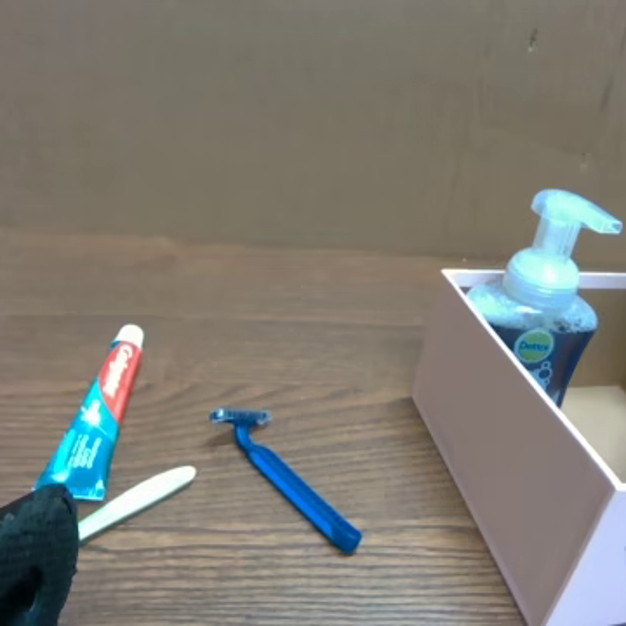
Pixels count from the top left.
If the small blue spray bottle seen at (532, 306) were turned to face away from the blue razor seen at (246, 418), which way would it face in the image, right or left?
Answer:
right
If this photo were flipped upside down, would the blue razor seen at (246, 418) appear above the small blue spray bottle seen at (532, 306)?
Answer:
yes
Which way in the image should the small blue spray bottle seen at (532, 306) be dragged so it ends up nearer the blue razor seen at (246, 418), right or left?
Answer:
left
